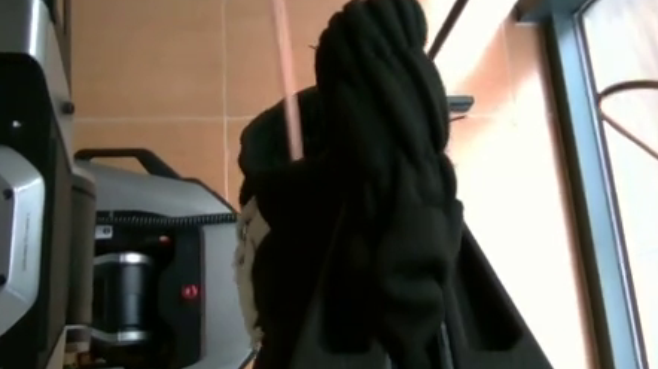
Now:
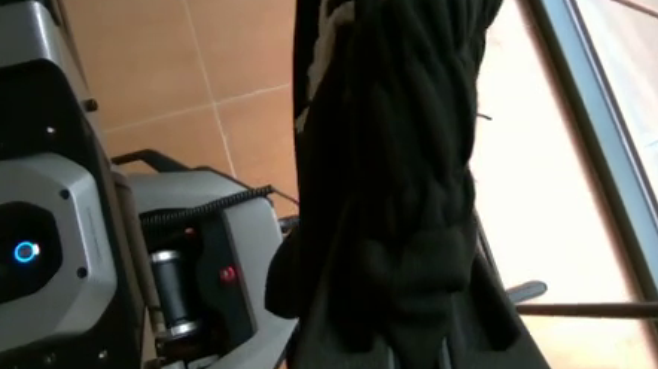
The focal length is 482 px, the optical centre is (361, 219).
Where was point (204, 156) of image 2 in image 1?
[203, 168]
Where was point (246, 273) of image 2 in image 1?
[209, 295]
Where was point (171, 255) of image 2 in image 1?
[140, 258]
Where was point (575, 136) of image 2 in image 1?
[570, 233]
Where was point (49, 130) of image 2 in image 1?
[15, 124]
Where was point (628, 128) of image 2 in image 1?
[624, 231]
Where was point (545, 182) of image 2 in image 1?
[531, 272]
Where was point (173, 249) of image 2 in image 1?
[143, 253]
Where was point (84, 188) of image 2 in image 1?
[30, 191]
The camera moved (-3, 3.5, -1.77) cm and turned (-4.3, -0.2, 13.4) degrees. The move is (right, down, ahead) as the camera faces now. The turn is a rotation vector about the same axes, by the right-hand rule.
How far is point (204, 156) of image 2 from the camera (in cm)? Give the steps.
Same point in image 1: (203, 168)
Lens distortion: small
Corrected for the turn = (203, 168) rotated by (4.3, 0.2, -13.4) degrees = (192, 170)
Disparity in y = 170 - 156 = 14 px
Pixels from centre = 170 - 219 = -49 px
Depth = (focal length * move down - pixels from centre * move ahead) / disparity = (482 * 3.5 - (-49) * (-1.77)) / 14 = (1687 - 86.73) / 14 = 1600.27 / 14 = 114.3 cm
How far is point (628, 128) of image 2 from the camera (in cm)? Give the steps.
Same point in image 1: (624, 231)
Lens distortion: small
Corrected for the turn = (624, 231) rotated by (4.3, 0.2, -13.4) degrees = (619, 133)
Disparity in x = 619 - 628 = -9 px, too small to triangulate
Depth: about 127.5 cm
